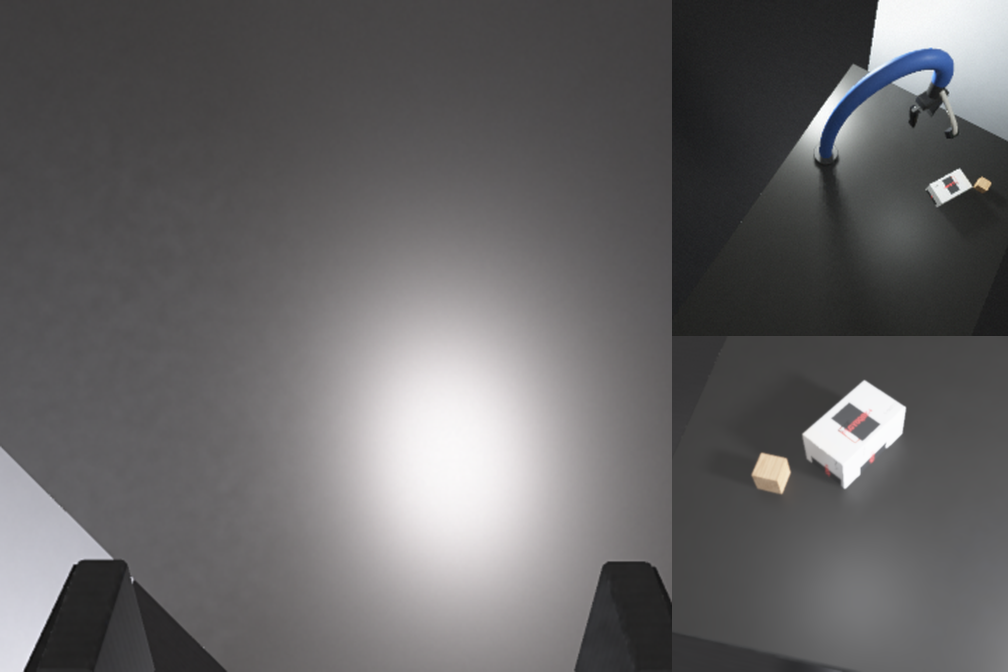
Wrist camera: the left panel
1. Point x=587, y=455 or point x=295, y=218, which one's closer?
Point x=295, y=218
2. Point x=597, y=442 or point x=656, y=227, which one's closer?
Point x=656, y=227
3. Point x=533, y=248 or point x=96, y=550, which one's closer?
Point x=533, y=248
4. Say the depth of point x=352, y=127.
28.0 cm
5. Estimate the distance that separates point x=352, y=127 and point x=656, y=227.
12.5 cm
